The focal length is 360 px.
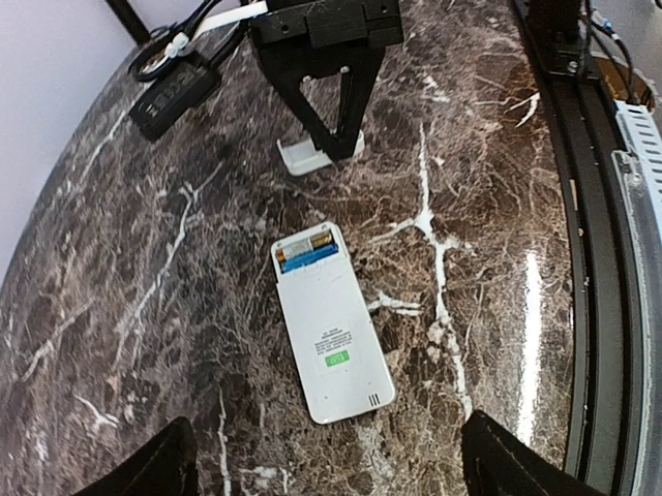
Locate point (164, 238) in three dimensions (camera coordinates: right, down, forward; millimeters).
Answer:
(-152, -11, 321)

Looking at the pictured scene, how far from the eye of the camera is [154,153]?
0.388 meters

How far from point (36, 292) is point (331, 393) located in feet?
1.334

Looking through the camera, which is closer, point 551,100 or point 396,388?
point 396,388

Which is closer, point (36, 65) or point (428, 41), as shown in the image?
point (428, 41)

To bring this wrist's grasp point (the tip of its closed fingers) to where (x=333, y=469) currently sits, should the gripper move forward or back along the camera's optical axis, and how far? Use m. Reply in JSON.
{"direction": "forward", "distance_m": 0.106}

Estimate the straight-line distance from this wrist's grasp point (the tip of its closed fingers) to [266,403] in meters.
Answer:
0.153

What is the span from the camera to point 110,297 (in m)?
0.311

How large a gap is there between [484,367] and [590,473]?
0.357 feet

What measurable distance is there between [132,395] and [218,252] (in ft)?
0.487

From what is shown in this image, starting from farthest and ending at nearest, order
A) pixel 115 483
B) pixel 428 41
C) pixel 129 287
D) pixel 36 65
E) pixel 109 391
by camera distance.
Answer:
pixel 36 65
pixel 428 41
pixel 129 287
pixel 109 391
pixel 115 483

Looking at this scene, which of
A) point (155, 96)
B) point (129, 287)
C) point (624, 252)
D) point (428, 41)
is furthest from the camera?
point (428, 41)

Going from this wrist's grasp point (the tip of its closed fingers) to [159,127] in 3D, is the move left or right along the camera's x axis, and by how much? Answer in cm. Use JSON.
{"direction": "left", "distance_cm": 8.9}

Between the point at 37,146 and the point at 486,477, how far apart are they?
0.718m

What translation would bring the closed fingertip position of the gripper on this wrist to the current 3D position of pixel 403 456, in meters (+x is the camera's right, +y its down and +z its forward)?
(0.048, 0.075, 0.099)

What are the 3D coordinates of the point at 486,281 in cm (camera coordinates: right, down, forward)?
(11.2, 2.2, 22.4)

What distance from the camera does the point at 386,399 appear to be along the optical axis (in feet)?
0.640

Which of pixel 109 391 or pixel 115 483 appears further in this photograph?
pixel 109 391

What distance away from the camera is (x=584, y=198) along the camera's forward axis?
0.224m

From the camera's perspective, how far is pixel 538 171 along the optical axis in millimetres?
246

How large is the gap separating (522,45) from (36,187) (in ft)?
2.483

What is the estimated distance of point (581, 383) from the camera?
176 millimetres

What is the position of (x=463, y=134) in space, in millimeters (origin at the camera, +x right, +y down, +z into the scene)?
(122, -99, 280)

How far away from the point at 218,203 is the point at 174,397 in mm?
177

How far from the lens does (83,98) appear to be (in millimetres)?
545

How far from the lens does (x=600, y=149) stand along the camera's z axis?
0.235 metres

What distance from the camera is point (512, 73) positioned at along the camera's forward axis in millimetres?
296
